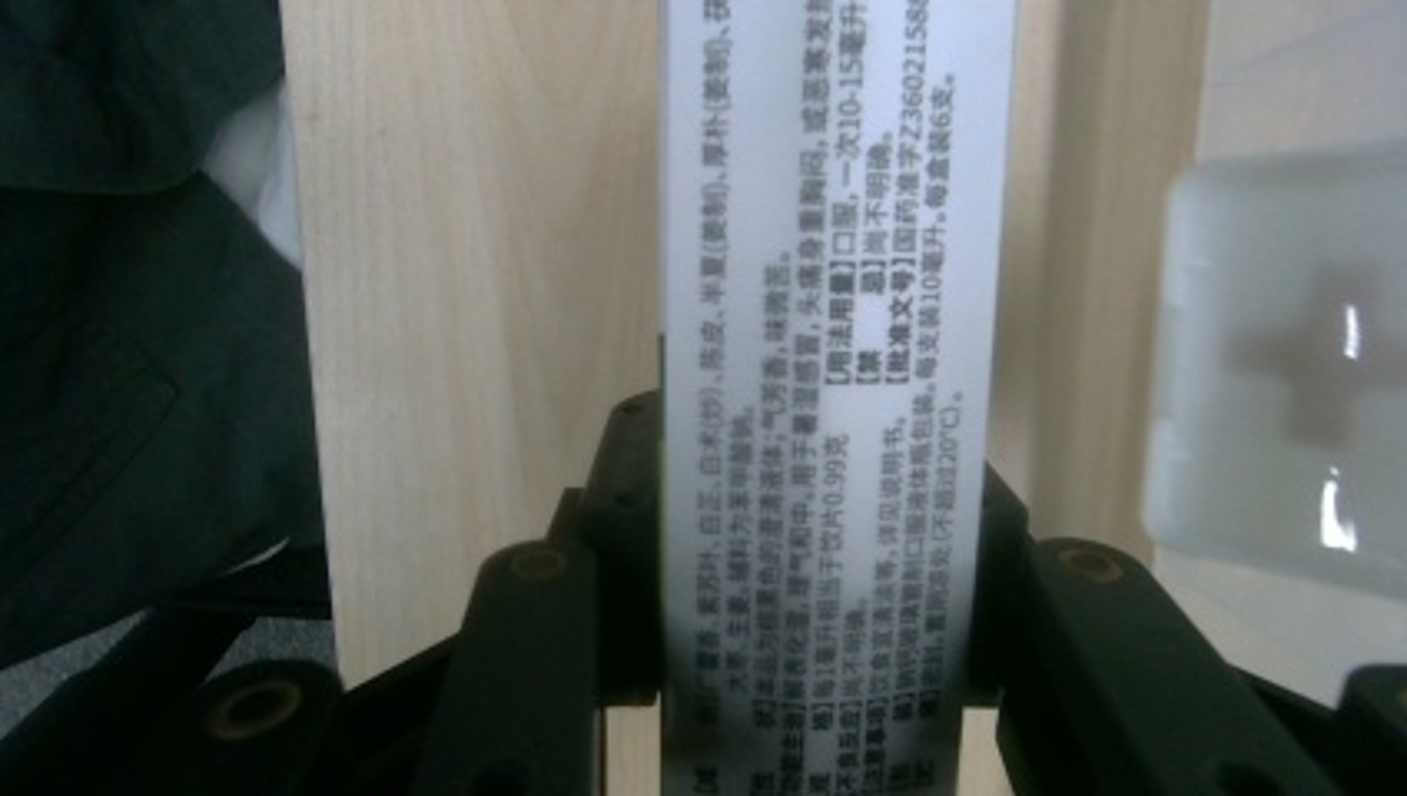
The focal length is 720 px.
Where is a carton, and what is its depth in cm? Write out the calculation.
Location: (831, 250)
Opposite edges: (665, 398), (987, 398)
Size in the image = 987 - 665 = 322 px
Actual size ≈ 3.0 cm
Depth = focal length · actual size / size in the image = 720 · 3.0 / 322 = 6.7 cm
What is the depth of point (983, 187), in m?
0.064
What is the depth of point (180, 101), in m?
0.227
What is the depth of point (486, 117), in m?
0.170
